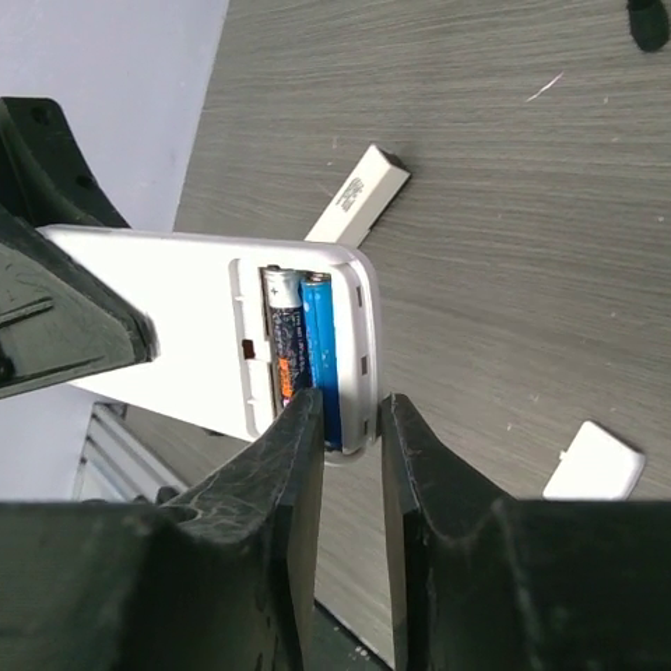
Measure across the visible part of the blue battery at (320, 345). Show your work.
Real size ≈ 4.0 cm
Edge pixels: (315, 272), (328, 444)
Apparent size = sqrt((328 - 315)^2 + (444 - 272)^2) = 172 px
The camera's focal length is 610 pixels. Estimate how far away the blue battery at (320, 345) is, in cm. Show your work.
Depth = focal length * real size / apparent size = 610 * 4.0 / 172 = 14.2 cm
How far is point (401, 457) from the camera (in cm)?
10.3
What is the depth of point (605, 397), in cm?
31.1
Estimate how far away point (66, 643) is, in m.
0.032
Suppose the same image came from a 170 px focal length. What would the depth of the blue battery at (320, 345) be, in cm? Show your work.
Depth = focal length * real size / apparent size = 170 * 4.0 / 172 = 4.0 cm
